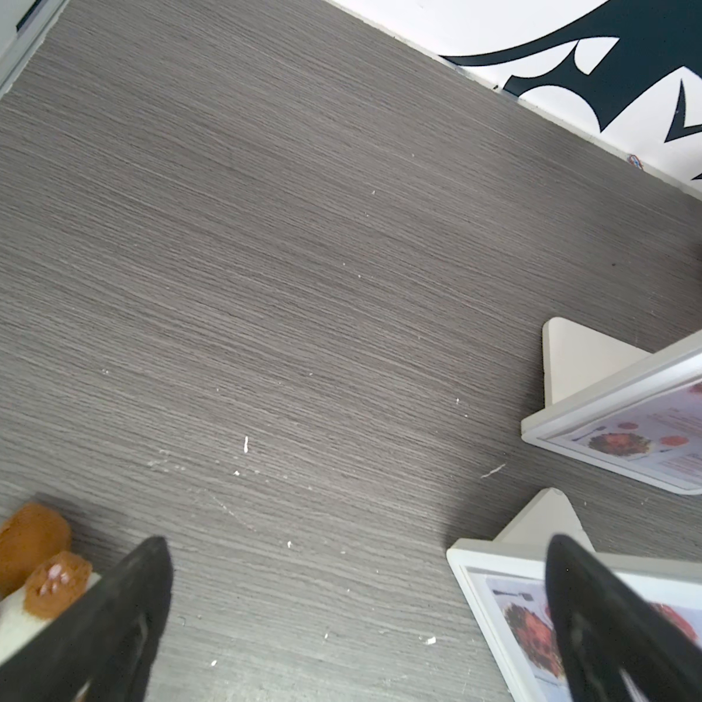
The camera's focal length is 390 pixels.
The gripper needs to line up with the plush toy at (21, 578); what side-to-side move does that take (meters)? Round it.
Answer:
Left by 0.17 m
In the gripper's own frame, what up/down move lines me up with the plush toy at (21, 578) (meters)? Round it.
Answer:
Down by 0.11 m
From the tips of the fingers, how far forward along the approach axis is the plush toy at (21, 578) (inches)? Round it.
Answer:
3 in
